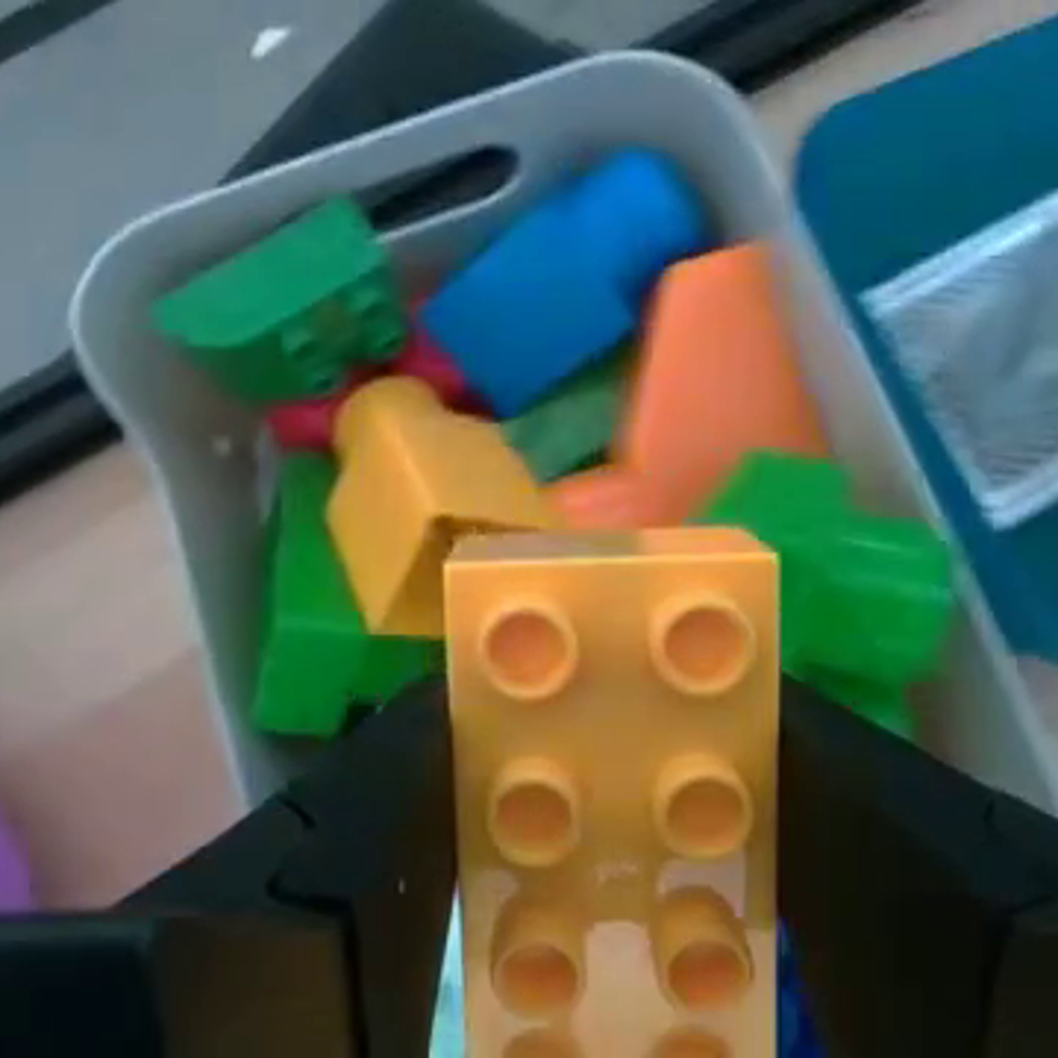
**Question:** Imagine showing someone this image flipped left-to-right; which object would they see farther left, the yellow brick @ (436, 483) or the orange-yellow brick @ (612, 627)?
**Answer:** the orange-yellow brick

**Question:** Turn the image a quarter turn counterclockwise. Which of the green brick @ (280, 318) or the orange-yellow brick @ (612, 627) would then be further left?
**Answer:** the green brick

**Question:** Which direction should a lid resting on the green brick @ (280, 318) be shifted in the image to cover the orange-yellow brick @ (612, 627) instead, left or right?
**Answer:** right

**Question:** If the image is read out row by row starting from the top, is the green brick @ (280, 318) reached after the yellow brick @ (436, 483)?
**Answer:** no

